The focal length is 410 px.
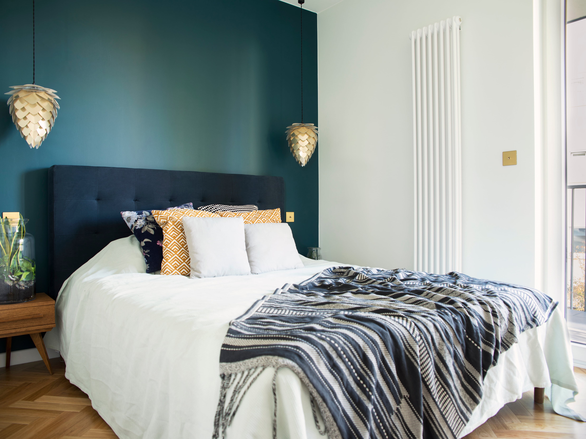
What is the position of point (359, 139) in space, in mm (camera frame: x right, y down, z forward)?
(597, -724, 3703)

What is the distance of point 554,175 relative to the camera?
8.82ft

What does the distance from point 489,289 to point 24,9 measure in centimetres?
312

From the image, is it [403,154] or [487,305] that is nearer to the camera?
[487,305]

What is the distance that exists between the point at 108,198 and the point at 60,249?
44cm

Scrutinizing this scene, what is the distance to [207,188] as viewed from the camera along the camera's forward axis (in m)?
3.19

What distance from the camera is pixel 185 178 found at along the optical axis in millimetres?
3075

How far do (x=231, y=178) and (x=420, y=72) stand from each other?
1677mm

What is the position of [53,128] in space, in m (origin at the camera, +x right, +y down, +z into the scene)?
(-1.56, -0.59, 2.63)

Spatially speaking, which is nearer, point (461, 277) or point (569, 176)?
point (461, 277)

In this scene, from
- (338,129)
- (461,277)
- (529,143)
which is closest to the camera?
(461,277)

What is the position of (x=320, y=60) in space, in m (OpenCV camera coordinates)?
(0.27, -1.59, 4.08)

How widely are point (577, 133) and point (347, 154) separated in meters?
1.76

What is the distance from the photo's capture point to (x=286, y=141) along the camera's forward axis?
12.6 feet

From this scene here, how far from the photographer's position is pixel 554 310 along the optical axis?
1937 mm

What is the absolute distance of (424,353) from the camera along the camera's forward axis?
130 centimetres

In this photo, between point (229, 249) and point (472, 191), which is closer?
point (229, 249)

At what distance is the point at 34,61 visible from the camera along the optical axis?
101 inches

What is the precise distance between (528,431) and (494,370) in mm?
381

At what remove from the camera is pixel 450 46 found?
9.68ft

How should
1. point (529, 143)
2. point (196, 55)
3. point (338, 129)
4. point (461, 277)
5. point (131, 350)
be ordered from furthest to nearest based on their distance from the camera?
point (338, 129) → point (196, 55) → point (529, 143) → point (461, 277) → point (131, 350)

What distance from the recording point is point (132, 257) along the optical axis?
7.98 ft

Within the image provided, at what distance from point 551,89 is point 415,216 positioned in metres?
1.20
